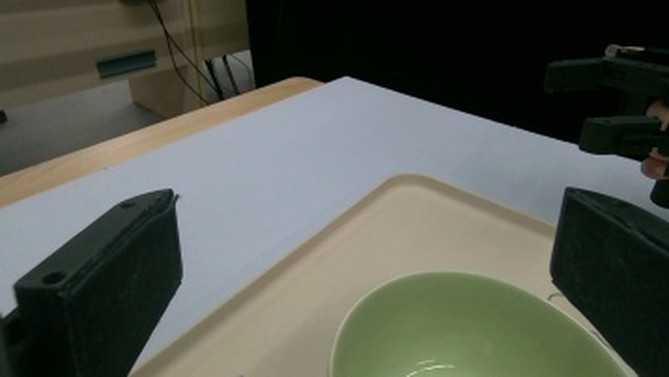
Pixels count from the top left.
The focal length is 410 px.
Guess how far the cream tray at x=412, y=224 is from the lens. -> around 346 millimetres
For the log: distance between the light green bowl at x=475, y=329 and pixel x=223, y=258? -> around 180 millimetres
